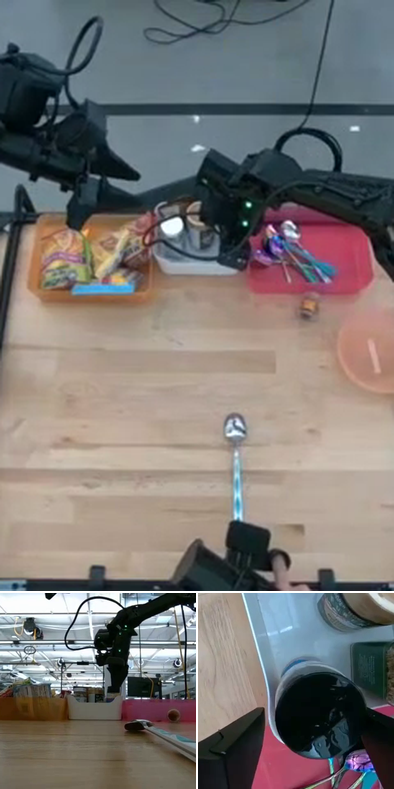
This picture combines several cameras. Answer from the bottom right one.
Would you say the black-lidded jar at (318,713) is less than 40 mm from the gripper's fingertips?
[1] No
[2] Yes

2

